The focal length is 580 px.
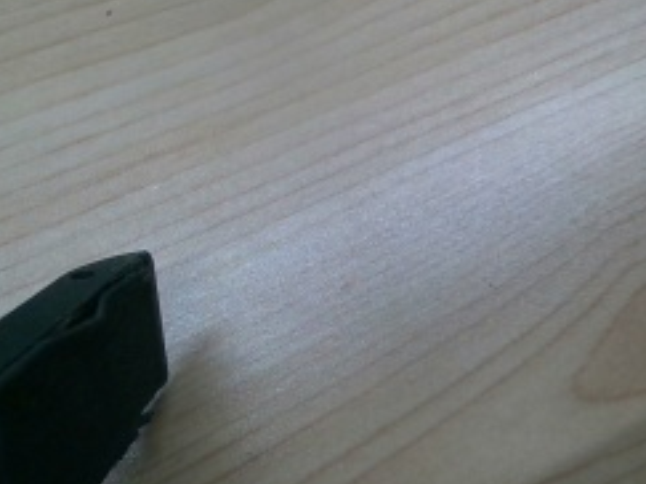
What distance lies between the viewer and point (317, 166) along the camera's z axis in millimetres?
119

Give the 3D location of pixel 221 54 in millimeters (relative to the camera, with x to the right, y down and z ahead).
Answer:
(-22, -42, 133)

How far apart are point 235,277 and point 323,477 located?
0.039 m

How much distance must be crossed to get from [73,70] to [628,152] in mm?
122

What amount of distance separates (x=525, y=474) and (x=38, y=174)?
0.354 ft

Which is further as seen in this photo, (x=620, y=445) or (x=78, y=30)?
(x=78, y=30)

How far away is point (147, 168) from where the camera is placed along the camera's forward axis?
12.1 centimetres

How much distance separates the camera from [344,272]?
0.108 metres

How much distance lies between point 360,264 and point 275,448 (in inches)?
1.39

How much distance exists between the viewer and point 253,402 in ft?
0.327

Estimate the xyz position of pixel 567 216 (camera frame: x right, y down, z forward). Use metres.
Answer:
(0.049, -0.005, 0.110)

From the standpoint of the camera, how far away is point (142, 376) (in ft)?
0.273

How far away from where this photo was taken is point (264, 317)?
0.106 meters

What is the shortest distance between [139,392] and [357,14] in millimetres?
98

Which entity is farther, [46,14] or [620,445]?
[46,14]

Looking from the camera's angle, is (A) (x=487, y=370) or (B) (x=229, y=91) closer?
(A) (x=487, y=370)

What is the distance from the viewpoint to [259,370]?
10.2 centimetres

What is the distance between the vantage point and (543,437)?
9.3cm

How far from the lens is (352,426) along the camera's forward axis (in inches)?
3.80

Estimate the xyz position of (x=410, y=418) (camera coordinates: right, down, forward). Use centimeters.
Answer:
(1.5, 3.0, 9.6)
